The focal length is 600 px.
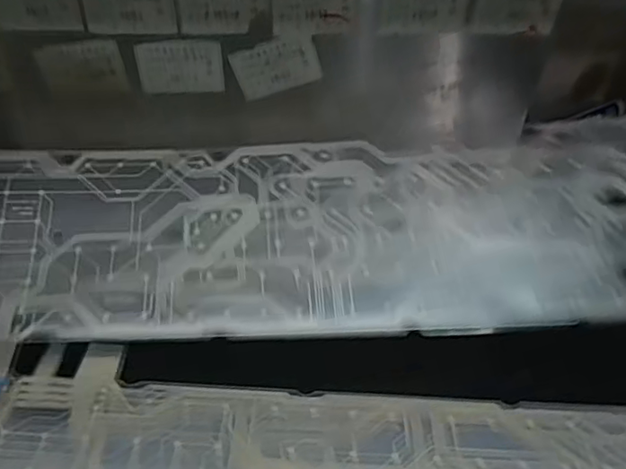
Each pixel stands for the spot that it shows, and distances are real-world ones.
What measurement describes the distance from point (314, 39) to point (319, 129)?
0.234ft

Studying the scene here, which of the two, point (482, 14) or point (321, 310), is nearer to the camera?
point (321, 310)

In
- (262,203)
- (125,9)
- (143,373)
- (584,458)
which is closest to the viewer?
(584,458)

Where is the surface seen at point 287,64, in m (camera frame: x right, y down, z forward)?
(-0.018, -0.122, 0.443)

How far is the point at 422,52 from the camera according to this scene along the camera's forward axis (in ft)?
1.461

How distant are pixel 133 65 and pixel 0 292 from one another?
202 millimetres

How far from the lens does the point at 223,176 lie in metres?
0.360

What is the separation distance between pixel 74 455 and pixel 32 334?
0.070 metres

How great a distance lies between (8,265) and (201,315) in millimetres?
110

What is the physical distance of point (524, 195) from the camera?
352 mm

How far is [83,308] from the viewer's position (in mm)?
307

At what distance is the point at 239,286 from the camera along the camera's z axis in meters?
0.323

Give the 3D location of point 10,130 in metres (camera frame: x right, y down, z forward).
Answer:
(-0.284, -0.097, 0.567)

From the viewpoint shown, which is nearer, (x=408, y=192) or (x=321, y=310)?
(x=321, y=310)

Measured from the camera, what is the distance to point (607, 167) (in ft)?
1.180

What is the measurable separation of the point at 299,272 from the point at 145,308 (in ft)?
0.278

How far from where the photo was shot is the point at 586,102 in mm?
656

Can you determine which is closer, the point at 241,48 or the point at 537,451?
the point at 537,451

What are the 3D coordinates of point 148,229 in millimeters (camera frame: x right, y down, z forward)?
(-93, -3, 340)

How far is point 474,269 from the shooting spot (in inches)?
13.07

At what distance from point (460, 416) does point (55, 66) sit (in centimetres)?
36.4

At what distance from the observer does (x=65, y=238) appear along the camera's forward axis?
334mm

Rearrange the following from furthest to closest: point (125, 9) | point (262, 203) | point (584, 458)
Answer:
point (125, 9) > point (262, 203) > point (584, 458)
